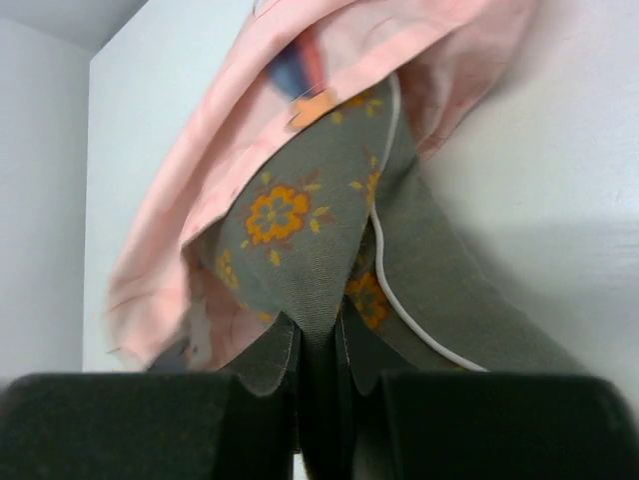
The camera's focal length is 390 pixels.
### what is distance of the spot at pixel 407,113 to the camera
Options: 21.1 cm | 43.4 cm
21.1 cm

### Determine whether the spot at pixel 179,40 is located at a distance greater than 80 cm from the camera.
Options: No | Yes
No

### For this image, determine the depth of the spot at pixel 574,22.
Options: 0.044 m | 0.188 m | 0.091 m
0.188 m

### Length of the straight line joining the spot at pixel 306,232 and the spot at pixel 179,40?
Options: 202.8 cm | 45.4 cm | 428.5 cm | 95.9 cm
45.4 cm

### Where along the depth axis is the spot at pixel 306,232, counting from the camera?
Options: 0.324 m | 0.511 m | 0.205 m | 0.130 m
0.130 m

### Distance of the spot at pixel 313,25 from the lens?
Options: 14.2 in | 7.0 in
7.0 in

